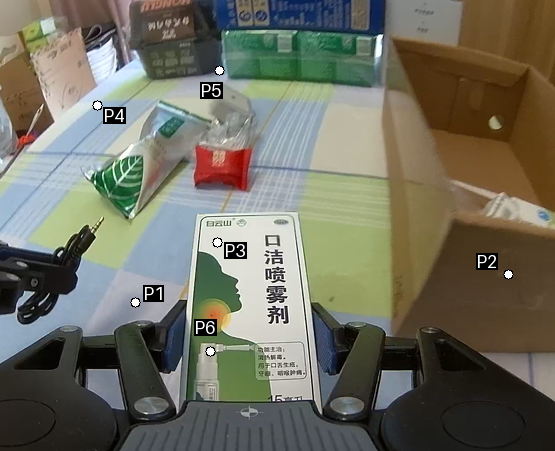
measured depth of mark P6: 115 mm.
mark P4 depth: 542 mm.
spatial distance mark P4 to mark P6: 599 mm.
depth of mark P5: 601 mm.
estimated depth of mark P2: 146 mm.
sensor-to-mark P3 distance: 147 mm.
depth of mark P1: 253 mm.
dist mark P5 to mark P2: 608 mm.
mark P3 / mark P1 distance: 150 mm.
